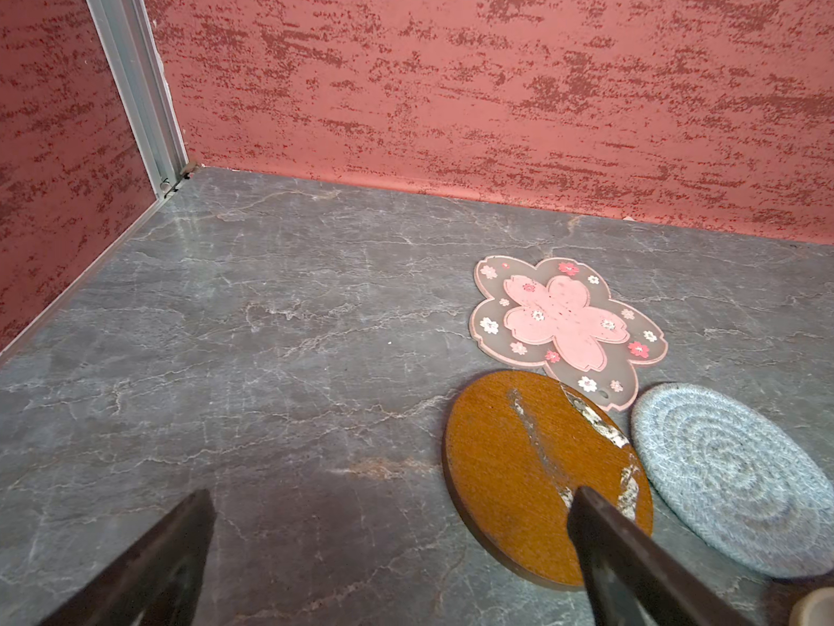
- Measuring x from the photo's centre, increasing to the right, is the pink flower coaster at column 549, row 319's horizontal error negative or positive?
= positive
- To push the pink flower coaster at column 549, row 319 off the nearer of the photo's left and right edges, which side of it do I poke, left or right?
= left
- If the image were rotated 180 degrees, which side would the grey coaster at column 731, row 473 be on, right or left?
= left
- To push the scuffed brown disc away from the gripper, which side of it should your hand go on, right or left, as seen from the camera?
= left
